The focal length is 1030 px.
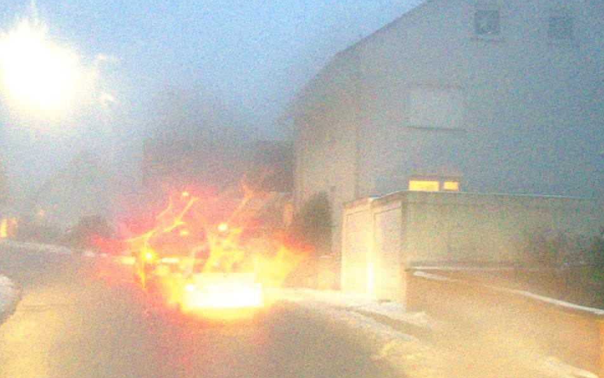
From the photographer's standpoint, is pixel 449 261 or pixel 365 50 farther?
pixel 365 50

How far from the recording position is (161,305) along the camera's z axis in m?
18.5

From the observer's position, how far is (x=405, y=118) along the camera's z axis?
3190 centimetres

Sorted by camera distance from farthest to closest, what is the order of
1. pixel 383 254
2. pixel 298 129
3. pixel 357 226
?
pixel 298 129 > pixel 357 226 > pixel 383 254

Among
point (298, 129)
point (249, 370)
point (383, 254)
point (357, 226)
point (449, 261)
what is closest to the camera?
point (249, 370)

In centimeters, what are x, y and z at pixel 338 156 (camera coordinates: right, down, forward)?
(126, -106, 3514)

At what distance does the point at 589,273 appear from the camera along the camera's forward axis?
16.5 m

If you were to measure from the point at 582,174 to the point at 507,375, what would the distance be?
23.1m

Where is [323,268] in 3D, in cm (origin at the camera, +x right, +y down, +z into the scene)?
(61, 210, 2871)

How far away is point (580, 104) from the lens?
108 ft

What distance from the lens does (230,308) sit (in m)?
18.6

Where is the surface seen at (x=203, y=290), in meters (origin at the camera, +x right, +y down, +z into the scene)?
(-1.77, 1.75, 18.57)

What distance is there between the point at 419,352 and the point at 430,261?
1058cm

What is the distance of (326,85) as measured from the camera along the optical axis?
1478 inches

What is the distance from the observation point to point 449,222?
76.5ft

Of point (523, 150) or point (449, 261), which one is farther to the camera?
point (523, 150)

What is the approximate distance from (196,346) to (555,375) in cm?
563

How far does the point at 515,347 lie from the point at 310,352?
9.22 ft

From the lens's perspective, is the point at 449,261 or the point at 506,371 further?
the point at 449,261

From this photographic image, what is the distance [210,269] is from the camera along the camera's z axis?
1859 centimetres

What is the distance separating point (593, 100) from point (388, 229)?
11702mm

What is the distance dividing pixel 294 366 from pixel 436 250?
11023 millimetres

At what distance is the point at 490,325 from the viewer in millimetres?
15304
